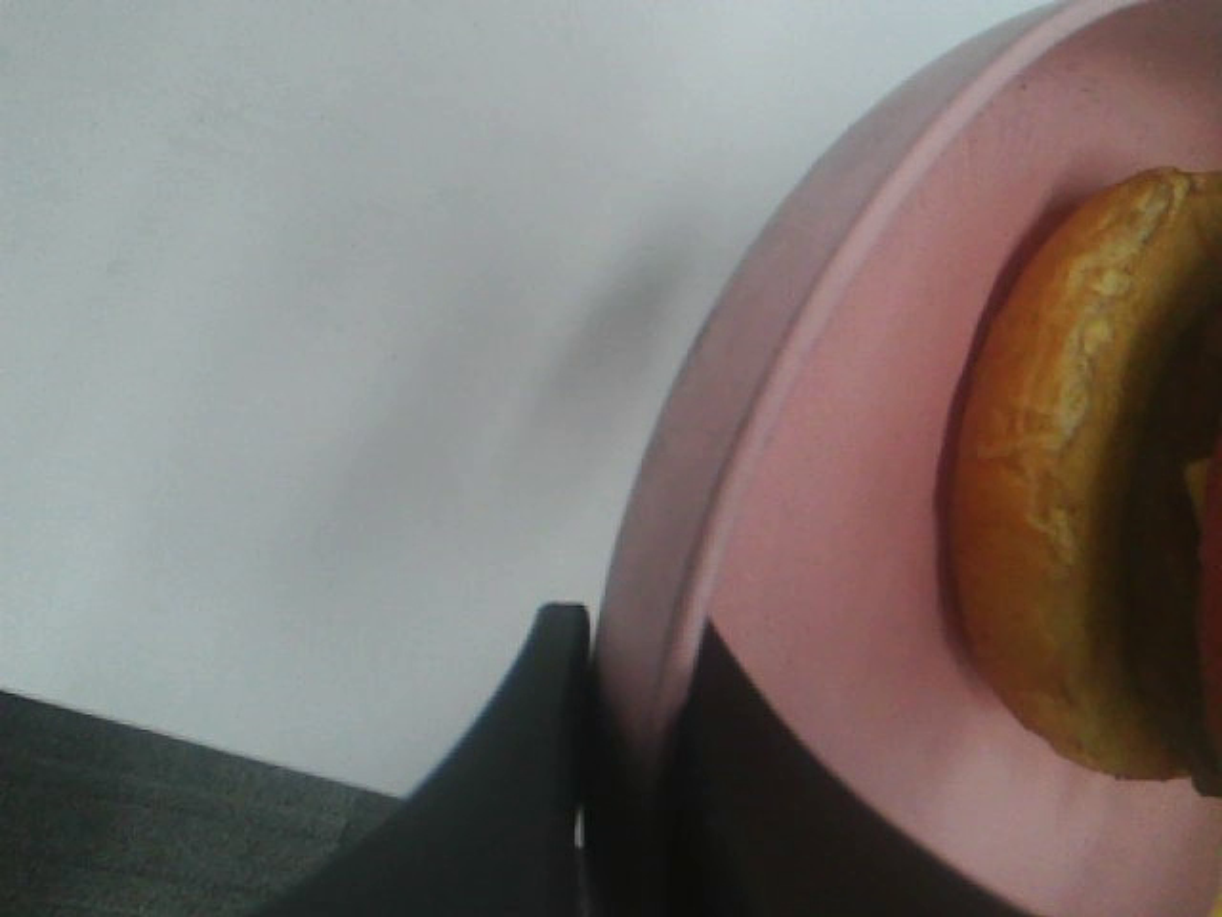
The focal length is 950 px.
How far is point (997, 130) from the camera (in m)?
0.137
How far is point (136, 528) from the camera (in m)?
0.206
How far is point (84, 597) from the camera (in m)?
0.202
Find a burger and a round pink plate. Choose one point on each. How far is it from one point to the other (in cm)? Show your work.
Burger: at (1089, 497), depth ≈ 13.9 cm
Round pink plate: at (841, 480), depth ≈ 14.1 cm
Difference across the image ≈ 3.5 cm
Depth difference = 14.1 - 13.9 = 0.2 cm
Straight-line distance = sqrt(difference across the image^2 + depth difference^2) = sqrt(3.5^2 + 0.2^2) = 3.5 cm
